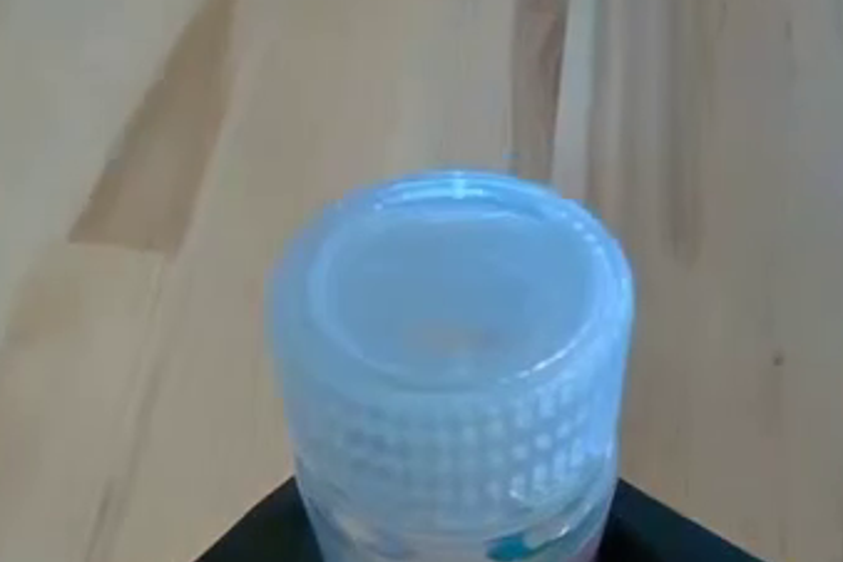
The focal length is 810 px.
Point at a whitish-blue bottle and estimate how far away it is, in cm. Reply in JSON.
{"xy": [453, 441], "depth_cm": 6.4}
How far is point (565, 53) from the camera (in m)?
0.234
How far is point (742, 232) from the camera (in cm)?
20.5
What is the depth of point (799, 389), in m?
0.186
